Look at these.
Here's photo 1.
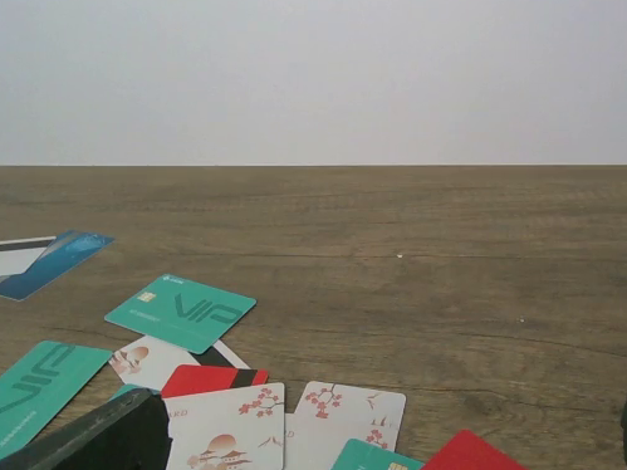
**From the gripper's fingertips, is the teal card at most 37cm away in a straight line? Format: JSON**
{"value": true}

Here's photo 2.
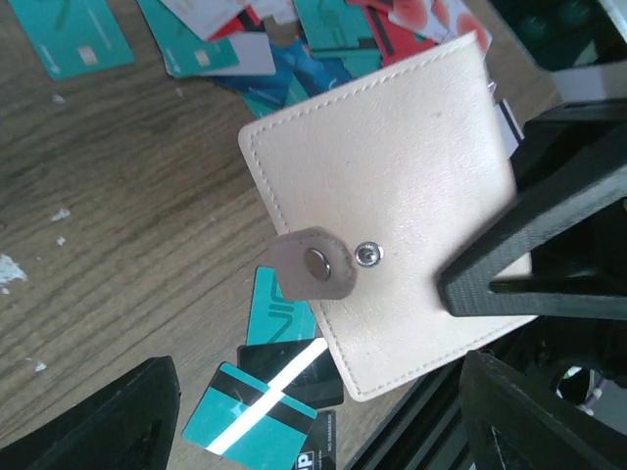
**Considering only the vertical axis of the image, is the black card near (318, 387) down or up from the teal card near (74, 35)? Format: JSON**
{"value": "down"}

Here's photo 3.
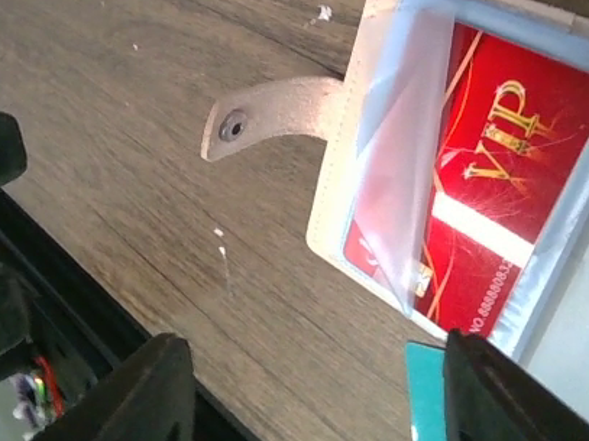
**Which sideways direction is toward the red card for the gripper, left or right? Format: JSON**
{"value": "right"}

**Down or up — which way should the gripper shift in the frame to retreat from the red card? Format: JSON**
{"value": "down"}

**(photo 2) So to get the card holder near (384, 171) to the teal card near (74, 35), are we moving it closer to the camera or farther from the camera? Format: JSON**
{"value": "farther"}

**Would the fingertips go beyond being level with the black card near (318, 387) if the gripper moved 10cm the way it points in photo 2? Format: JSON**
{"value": false}

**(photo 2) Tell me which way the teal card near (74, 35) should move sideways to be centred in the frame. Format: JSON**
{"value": "right"}

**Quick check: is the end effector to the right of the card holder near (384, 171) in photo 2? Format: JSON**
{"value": false}

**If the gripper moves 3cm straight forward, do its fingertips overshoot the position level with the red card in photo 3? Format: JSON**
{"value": false}

